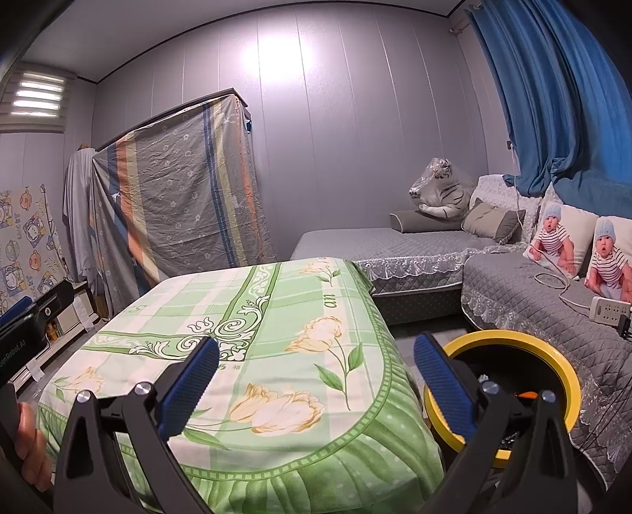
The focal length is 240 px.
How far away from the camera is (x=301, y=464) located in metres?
0.172

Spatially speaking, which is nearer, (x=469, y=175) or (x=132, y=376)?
(x=132, y=376)

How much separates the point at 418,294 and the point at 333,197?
3.918 feet

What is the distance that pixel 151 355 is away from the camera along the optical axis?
0.361 m

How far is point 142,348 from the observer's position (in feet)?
1.253

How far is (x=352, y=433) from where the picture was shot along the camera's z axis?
0.204m

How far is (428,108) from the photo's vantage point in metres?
1.759

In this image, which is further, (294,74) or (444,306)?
(294,74)

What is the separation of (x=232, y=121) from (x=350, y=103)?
1.067 meters

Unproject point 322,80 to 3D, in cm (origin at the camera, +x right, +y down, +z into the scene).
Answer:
(5.4, -170.6, 170.0)

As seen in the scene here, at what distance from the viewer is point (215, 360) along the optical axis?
10.6 centimetres

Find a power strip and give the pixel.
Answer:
(610, 310)

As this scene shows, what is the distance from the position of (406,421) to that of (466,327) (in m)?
1.278

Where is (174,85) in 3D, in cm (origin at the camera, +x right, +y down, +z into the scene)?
(-146.1, -189.7, 163.6)

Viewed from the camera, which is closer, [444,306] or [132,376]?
[132,376]

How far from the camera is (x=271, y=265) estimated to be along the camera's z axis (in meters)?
0.809

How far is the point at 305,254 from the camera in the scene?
1.434 metres

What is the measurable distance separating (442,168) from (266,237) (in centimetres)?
149.4

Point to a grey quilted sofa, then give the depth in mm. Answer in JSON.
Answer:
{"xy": [415, 245], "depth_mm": 1398}
